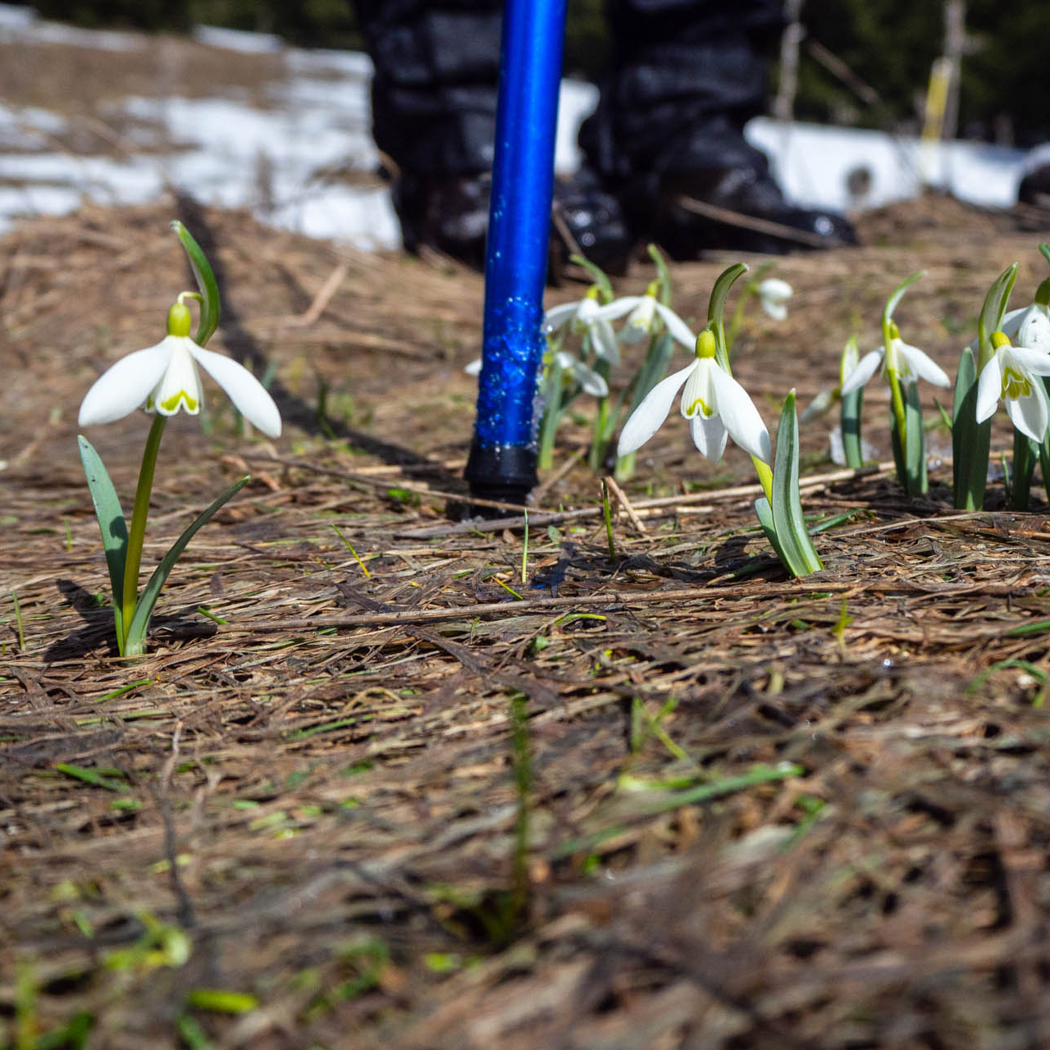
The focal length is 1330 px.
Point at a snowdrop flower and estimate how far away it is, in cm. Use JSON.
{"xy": [176, 381], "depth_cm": 30.3}
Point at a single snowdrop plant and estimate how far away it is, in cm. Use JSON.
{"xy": [161, 399], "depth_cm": 30.4}
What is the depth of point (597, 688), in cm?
31.7
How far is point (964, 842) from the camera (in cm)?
25.8
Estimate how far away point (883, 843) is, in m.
0.26
